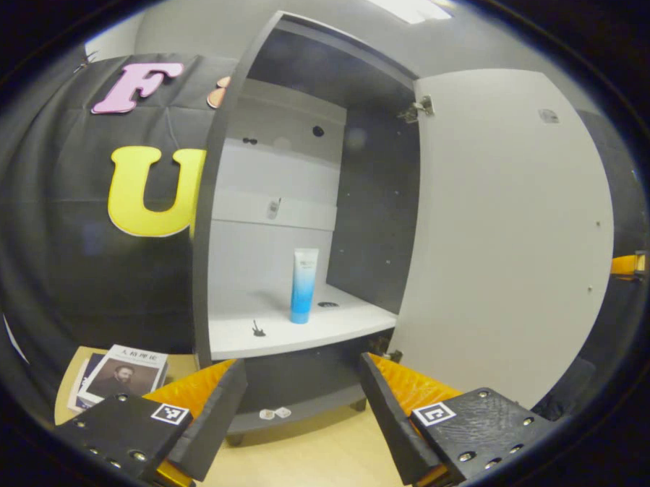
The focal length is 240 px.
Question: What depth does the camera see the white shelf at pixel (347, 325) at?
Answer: 34.1 cm.

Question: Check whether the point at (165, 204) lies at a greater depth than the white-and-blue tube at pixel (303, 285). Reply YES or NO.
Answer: YES.

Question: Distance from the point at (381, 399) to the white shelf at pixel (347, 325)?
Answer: 26.0 cm.

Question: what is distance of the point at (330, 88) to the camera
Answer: 47.3 cm.

